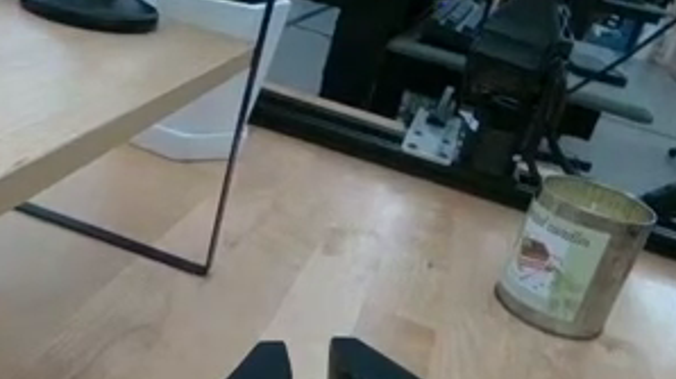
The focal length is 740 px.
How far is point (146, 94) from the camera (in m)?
0.280
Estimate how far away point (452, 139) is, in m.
0.740
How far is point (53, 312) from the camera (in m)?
0.393
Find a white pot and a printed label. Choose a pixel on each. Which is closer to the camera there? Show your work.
White pot: at (191, 137), depth ≈ 61.9 cm
Printed label: at (550, 273), depth ≈ 48.1 cm
Depths: 48.1 < 61.9
Closer to the camera: printed label
